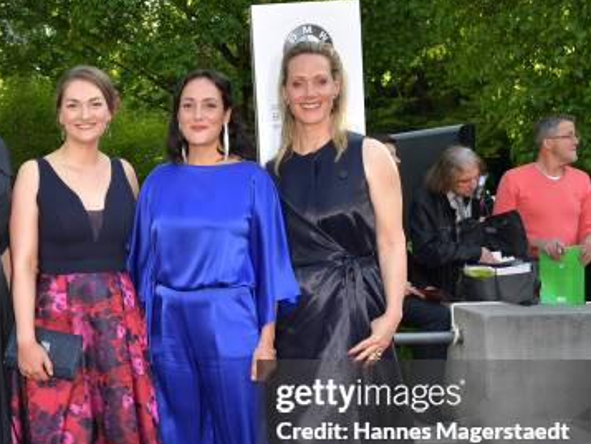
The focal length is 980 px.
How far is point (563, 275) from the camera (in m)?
5.840
